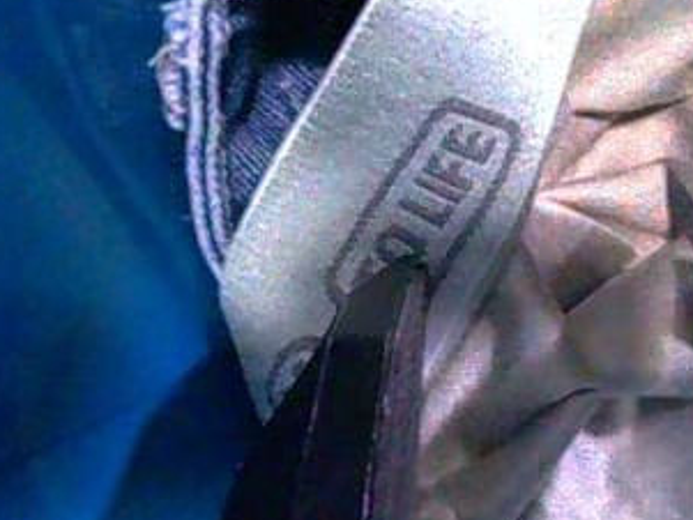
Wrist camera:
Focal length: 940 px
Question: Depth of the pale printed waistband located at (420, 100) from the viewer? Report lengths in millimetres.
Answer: 111 millimetres

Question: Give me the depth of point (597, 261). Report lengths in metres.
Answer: 0.123 metres

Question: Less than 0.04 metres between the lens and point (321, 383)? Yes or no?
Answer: No

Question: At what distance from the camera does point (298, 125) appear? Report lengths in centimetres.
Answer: 12.3 centimetres

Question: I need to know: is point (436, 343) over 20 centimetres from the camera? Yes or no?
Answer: No

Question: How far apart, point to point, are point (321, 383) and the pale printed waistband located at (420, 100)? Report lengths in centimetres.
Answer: 4.1 centimetres

